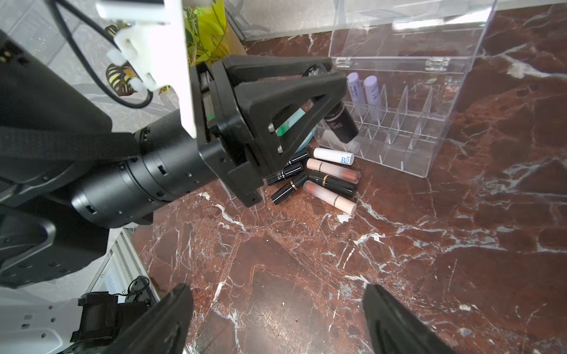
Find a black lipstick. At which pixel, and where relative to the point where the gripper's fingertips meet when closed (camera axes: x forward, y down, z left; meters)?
(342, 126), offset (0.081, -0.093, -0.057)

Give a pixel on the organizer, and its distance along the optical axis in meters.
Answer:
(430, 153), 0.283 meters

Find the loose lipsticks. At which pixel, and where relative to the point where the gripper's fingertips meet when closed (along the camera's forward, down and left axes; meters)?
(324, 181), offset (0.237, -0.046, -0.080)

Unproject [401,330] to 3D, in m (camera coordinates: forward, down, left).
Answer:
(0.069, 0.049, -0.043)

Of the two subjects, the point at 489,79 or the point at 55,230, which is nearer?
the point at 55,230

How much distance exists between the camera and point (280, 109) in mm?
123

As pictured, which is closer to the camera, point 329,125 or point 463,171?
point 329,125

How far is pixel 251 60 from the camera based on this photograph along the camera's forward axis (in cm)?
14.4

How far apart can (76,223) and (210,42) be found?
387 millimetres

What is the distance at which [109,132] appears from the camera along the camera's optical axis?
123 mm

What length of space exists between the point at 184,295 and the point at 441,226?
29.7cm

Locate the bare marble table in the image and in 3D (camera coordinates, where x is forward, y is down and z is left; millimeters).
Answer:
(430, 244), at (250, 78, -192)

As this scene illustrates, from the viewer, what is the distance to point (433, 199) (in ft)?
0.866

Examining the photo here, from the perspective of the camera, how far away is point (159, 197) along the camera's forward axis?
0.147 metres

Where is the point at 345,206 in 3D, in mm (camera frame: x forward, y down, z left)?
(302, 40, -104)

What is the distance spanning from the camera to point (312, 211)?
13.55 inches

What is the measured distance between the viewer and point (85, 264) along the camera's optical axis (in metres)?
0.154

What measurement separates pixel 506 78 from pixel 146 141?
1.421 feet

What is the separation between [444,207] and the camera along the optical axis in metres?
0.256

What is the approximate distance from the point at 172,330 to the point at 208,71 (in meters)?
0.156

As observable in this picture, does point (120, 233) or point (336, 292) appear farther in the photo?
point (120, 233)
